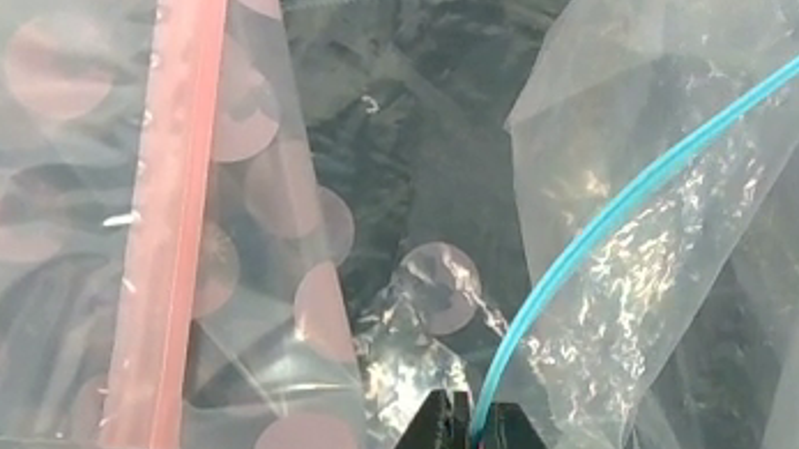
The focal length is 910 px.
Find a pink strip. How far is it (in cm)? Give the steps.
Location: (150, 348)
Edge pixels: (146, 100), (214, 107)
Apparent span = √((214 − 146)² + (107 − 100)²) = 68 px
Real span ≈ 1.6 cm
Depth = focal length × real span / apparent span = 910 × 1.6 / 68 = 21.4 cm
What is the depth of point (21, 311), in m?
0.197
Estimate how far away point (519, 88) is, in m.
0.268
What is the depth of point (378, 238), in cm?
25.3
